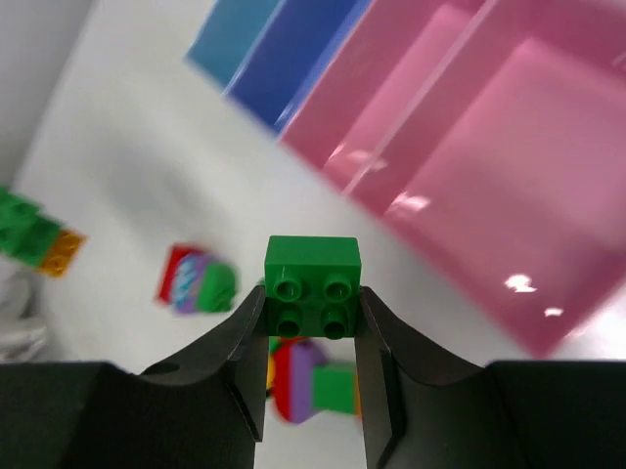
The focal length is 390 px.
How far into the scene is the wide pink bin seen at (528, 166), counting from the camera?
a) 10.4 inches
b) 5.8 inches
=> a
The single green brick seen at (313, 278) or the surface at (318, 166): which one is nearer the camera?
a) the single green brick seen at (313, 278)
b) the surface at (318, 166)
=> a
Estimate, in the real 3D scene, the distance from the single green brick seen at (313, 278) to the wide pink bin seen at (528, 166).
a) 4.3 inches
b) 8.3 inches
c) 16.0 inches
d) 2.2 inches
=> b
The surface at (570, 62) closer than 19 inches to the lens?
a) Yes
b) No
=> a
How much farther into the scene does the surface at (287, 304) lie than the surface at (546, 425)?
a) 3.8 inches
b) 6.1 inches
=> a
What's the distance from my viewpoint to the surface at (363, 93)?
a) 17.8 inches
b) 25.5 inches
c) 12.4 inches
=> c
